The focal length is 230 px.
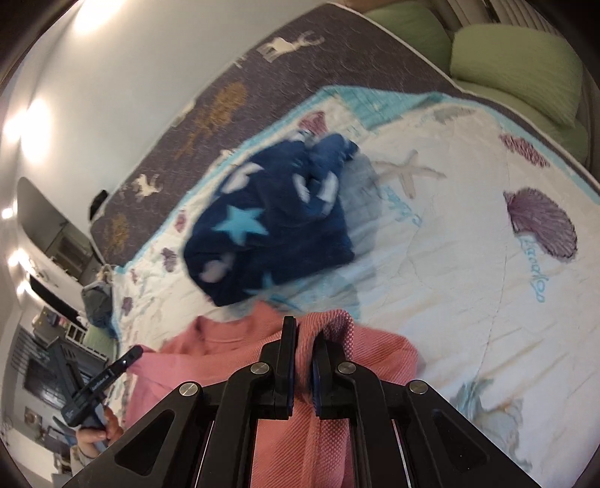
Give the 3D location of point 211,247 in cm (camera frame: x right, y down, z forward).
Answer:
(-9.0, -1.5, 22.0)

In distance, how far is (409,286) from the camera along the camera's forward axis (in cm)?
16.9

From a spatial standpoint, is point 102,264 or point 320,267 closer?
point 320,267

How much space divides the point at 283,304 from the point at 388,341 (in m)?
0.110

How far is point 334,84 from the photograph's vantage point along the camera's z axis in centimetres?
55.0

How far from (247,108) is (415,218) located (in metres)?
0.762

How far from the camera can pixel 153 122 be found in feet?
2.795

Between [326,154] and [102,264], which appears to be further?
[102,264]

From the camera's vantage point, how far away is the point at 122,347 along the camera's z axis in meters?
0.852

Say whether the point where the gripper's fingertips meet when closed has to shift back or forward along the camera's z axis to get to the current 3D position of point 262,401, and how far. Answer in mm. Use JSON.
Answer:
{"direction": "back", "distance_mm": 62}

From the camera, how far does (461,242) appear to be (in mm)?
171

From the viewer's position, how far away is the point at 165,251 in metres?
0.756

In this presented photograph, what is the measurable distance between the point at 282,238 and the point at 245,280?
0.068 m

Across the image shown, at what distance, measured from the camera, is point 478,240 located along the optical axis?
0.540 ft

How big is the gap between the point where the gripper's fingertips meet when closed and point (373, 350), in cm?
5.2

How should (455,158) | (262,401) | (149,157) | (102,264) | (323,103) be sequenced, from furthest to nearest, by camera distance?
(102,264) > (149,157) > (323,103) > (455,158) > (262,401)

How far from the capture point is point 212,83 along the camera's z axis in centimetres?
75.2

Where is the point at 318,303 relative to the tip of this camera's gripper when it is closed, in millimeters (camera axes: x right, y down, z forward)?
(14, -1, 70)

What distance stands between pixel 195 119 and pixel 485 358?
44.71 inches

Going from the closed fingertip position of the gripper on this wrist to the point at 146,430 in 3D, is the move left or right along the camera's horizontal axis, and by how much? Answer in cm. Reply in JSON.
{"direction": "left", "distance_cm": 4.8}

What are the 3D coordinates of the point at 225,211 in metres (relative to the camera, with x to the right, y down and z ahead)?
(-0.076, -0.051, 0.218)

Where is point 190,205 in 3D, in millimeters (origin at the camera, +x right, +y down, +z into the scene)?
(-383, -195, 718)

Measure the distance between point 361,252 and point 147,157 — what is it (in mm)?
1250

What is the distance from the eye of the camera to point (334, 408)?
0.216 feet

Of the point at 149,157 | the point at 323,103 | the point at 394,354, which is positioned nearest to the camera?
the point at 394,354

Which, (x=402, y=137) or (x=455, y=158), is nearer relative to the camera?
(x=455, y=158)

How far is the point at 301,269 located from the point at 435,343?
0.440 feet
